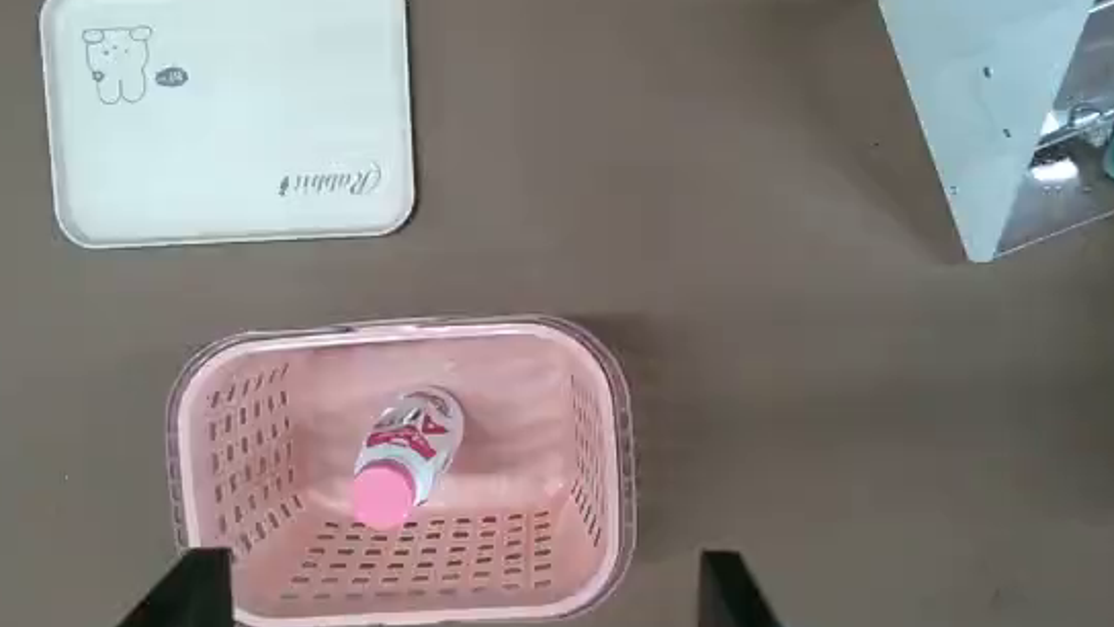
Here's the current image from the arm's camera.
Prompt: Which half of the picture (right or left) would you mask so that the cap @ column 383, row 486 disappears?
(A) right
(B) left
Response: (B)

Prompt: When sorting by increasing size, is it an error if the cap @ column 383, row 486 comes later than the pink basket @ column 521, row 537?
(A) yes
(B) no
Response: (A)

